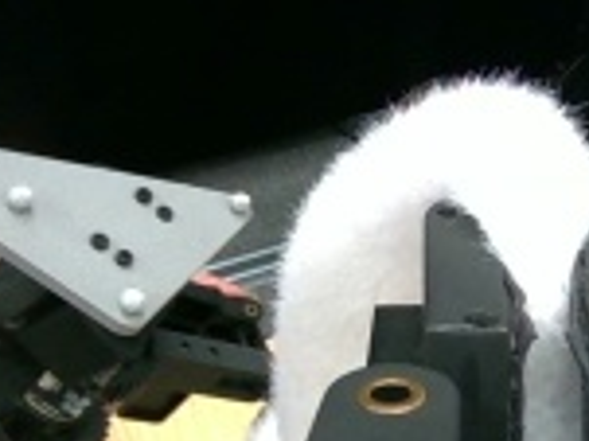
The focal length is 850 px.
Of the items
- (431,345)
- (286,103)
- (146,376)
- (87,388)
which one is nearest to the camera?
(431,345)

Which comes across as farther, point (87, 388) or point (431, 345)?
point (87, 388)

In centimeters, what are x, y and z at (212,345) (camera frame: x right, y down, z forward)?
(-2.5, 4.1, 28.9)

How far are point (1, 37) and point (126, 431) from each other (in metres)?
0.925

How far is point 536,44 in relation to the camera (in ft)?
5.709

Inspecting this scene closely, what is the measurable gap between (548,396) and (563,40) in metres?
1.801

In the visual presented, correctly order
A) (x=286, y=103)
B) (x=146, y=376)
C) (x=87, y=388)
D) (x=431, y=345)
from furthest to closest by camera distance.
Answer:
1. (x=286, y=103)
2. (x=146, y=376)
3. (x=87, y=388)
4. (x=431, y=345)

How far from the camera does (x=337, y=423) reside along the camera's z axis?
0.219ft

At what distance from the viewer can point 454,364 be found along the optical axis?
7.9cm

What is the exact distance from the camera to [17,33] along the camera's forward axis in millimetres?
1348

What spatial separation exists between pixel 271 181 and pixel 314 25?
1.096 ft

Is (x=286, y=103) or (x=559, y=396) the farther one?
(x=286, y=103)

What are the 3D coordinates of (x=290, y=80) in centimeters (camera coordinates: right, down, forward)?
(-0.1, -26.3, 161.4)

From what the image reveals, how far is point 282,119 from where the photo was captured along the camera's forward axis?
167.4cm

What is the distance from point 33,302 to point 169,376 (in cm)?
6.2

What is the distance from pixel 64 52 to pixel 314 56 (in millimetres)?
436

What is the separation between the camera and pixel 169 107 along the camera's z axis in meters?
1.553

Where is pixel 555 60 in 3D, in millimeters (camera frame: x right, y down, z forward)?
(570, -350, 1781)

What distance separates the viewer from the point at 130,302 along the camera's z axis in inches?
8.90

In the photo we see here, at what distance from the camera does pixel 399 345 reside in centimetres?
8.8

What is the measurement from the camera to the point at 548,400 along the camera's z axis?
89 millimetres

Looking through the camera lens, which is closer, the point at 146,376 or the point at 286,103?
the point at 146,376
